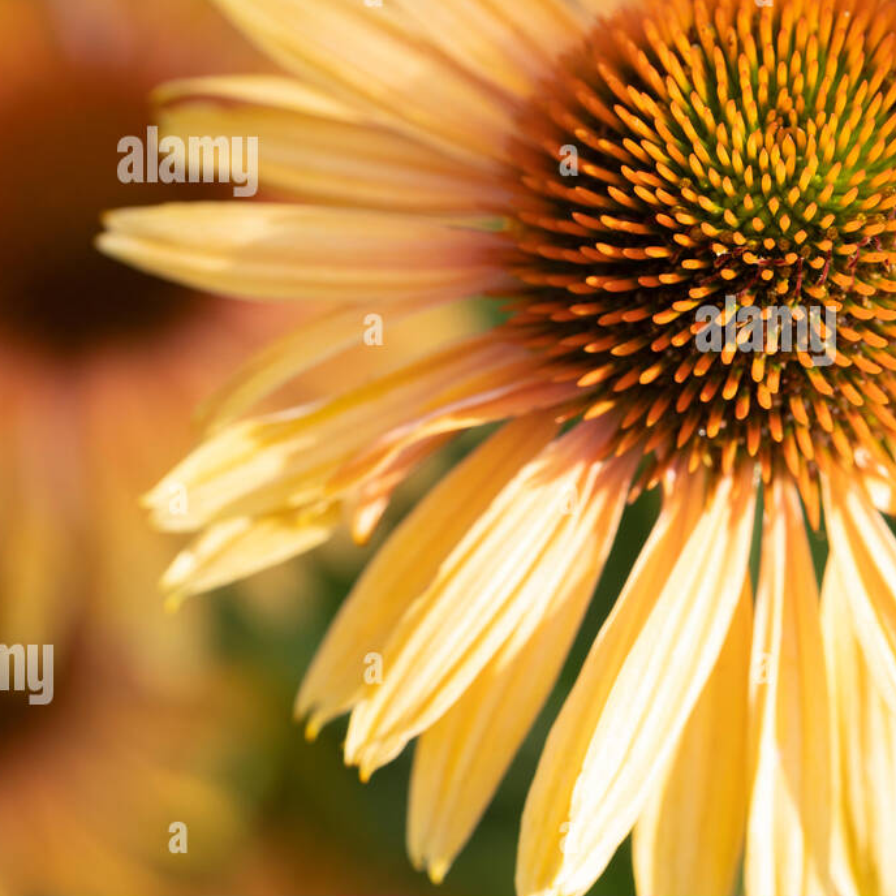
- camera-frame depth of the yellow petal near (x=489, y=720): 6.2 inches
